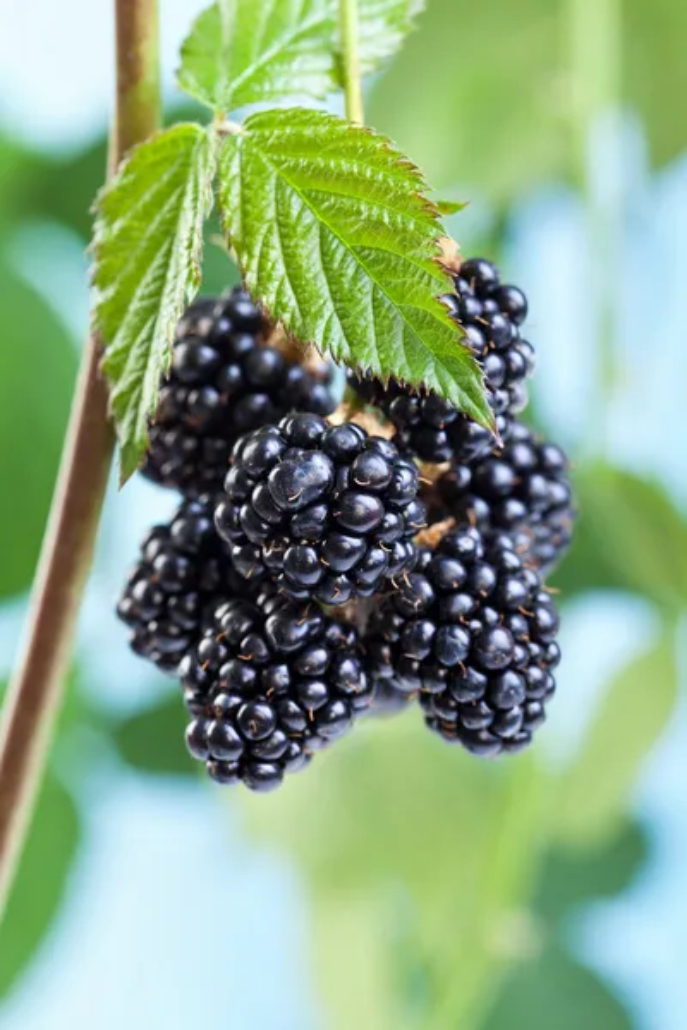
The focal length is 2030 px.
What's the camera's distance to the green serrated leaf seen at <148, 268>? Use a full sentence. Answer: Measured from the camera, the green serrated leaf seen at <148, 268> is 8.8 inches away.
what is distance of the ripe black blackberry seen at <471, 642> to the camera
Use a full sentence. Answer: Seen from the camera, the ripe black blackberry seen at <471, 642> lies at a depth of 9.0 inches.
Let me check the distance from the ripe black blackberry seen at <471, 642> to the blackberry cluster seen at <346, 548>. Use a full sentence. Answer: As the crow flies, the ripe black blackberry seen at <471, 642> to the blackberry cluster seen at <346, 548> is 1.0 inches.
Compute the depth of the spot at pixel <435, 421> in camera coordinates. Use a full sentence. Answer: Relative to the camera, the spot at pixel <435, 421> sits at a depth of 8.6 inches.
